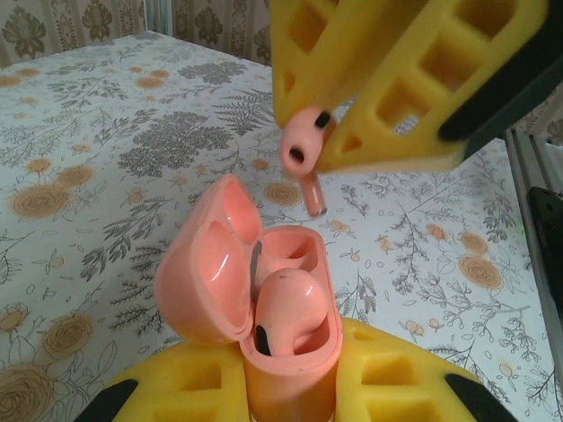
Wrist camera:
1. Taking depth into account, what's the distance between the salmon-pink rounded plastic charging case at (214, 271) and the floral-patterned table covering at (84, 155)?
356 mm
2. How far would I have to move to get from the small pink plastic earbud at (302, 147) to the point at (151, 232) in a straight line?
240 mm
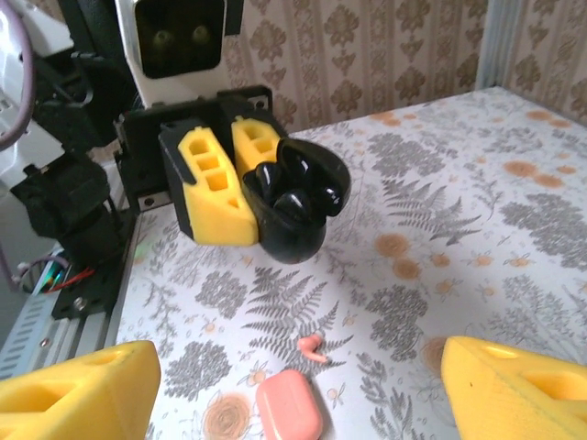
3. Taking depth into account, what's the distance between the point at (155, 198) and the small pink earbud at (312, 346)?
197 mm
4. How far would I have to move to get from the point at (556, 171) to the salmon-pink case at (290, 413) in a straight line?
468 mm
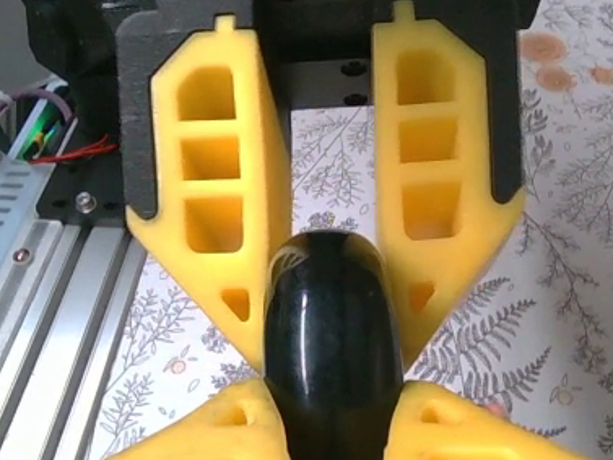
5. Taking depth into account, what's the distance between the disc at (326, 374) and the point at (496, 433)?
22 mm
6. How far would I have to move to get from the point at (482, 2) to the point at (402, 73) in a straight line?
19 mm
